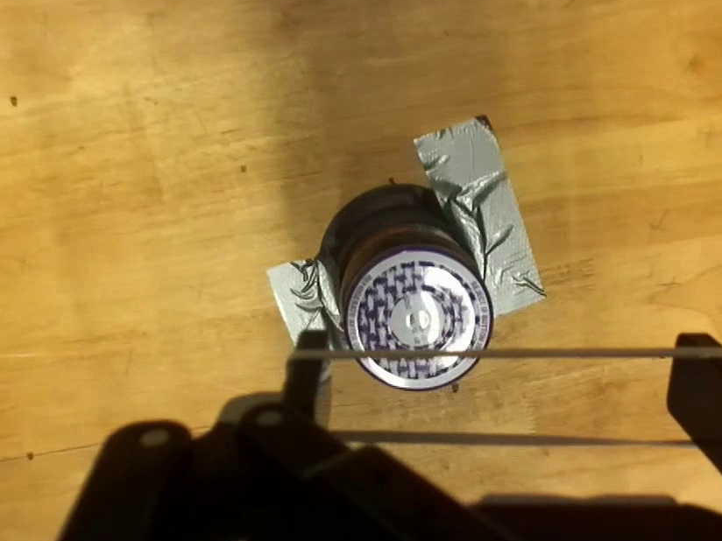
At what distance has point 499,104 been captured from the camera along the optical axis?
396 mm

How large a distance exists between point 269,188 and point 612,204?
21.9 cm

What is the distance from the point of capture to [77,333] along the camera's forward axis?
428mm

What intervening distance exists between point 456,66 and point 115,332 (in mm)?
278

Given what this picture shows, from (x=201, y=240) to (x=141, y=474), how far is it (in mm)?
327

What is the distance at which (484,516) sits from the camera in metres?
0.091

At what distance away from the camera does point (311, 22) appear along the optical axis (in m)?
0.388

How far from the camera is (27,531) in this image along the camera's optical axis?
457 millimetres

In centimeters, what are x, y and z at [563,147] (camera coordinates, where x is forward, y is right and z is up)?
(40.1, 12.8, 7.8)

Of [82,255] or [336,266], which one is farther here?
[82,255]

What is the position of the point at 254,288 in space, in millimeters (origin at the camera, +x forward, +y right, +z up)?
(421, -69, -12)

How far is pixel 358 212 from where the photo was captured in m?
0.397

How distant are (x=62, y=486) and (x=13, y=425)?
0.173ft

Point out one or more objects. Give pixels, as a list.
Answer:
- thin pale rubber band (571, 353)

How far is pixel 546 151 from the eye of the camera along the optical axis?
0.402 meters

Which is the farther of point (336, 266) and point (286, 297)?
point (286, 297)

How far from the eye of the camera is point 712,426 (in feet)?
0.456

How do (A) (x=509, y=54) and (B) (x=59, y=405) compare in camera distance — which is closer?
(A) (x=509, y=54)
